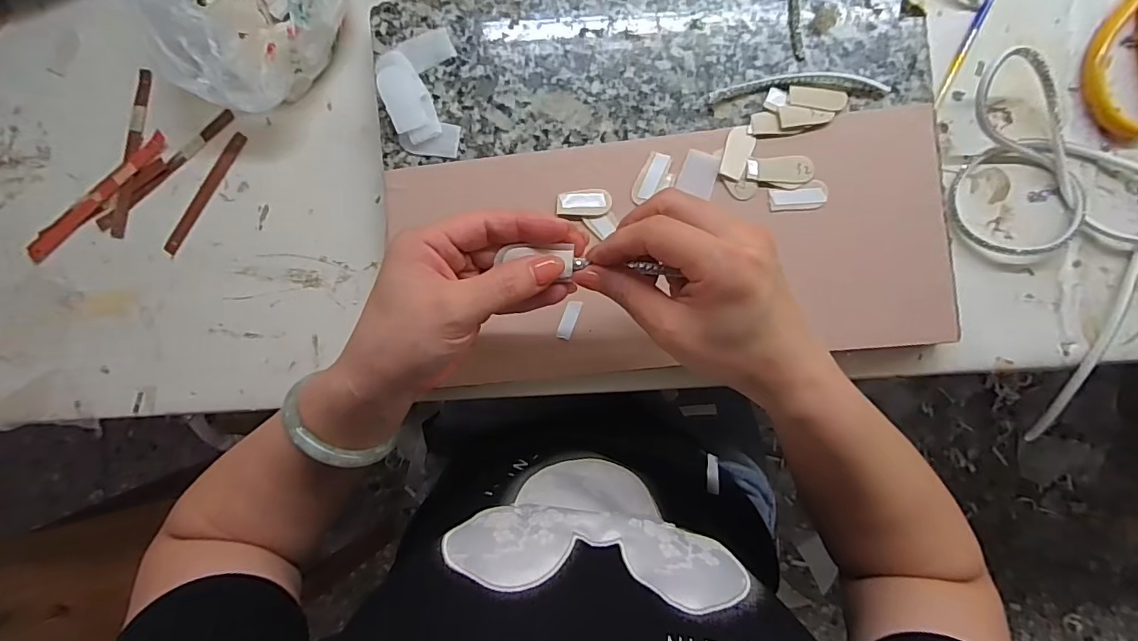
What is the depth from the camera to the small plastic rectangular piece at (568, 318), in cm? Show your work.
Edges: (576, 300), (561, 339)
Actual size parallel to the image plane: about 2.8 cm
Size in the image = sqrt((576 - 561)^2 + (339 - 300)^2) = 42 px
Focal length: about 510 px
Distance from the camera = focal length * actual size / size in the image = 510 * 2.8 / 42 = 34.0 cm
